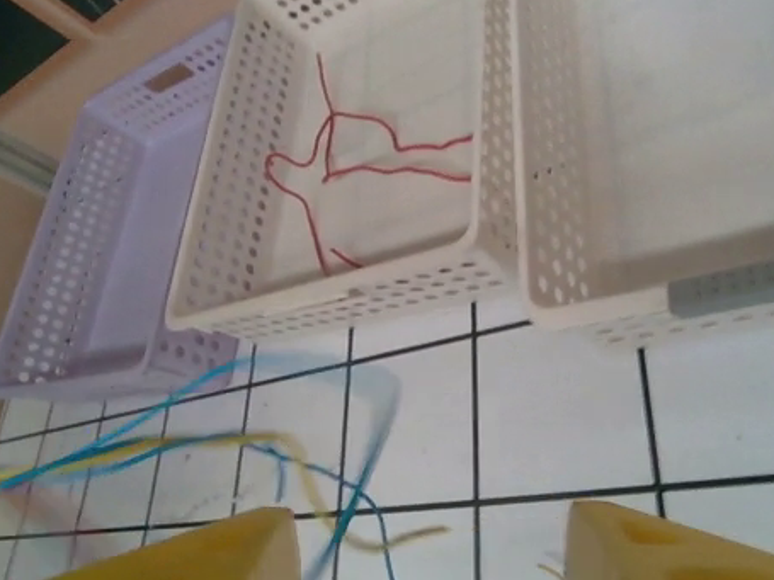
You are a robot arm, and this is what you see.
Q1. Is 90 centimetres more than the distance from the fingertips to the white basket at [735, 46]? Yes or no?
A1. yes

